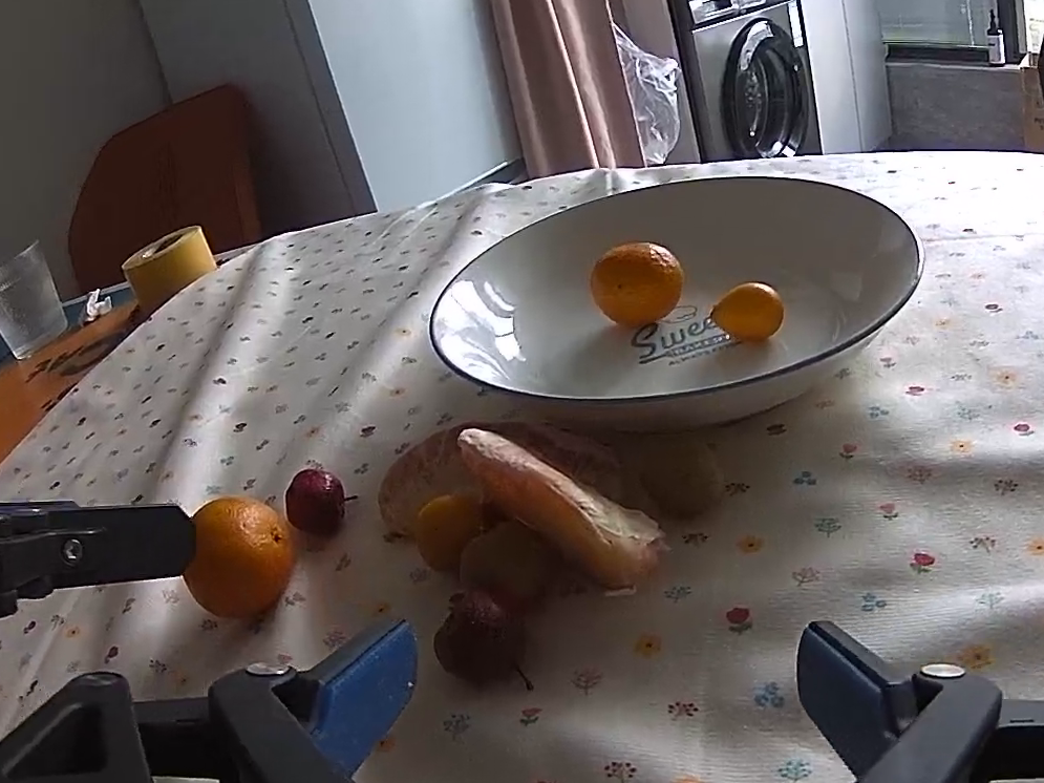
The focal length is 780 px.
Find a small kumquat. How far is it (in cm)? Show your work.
Position in the image: (448, 527)
Edges: (424, 559), (470, 493)
Apparent size = sqrt((470 - 424)**2 + (559 - 493)**2) = 80 px
Physical size ~ 2.6 cm
Distance from the camera = focal length * physical size / apparent size = 780 * 2.6 / 80 = 25.4 cm
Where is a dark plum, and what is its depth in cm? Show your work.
Position in the image: (480, 635)
Edges: (442, 623), (520, 659)
Apparent size = sqrt((520 - 442)**2 + (659 - 623)**2) = 86 px
Physical size ~ 2.3 cm
Distance from the camera = focal length * physical size / apparent size = 780 * 2.3 / 86 = 20.9 cm
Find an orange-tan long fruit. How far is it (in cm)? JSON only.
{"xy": [562, 505], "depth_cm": 21.2}
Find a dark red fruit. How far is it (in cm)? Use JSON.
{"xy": [315, 499], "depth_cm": 27.2}
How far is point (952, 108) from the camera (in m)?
2.357
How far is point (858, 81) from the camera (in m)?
2.263
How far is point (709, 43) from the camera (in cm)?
158.8
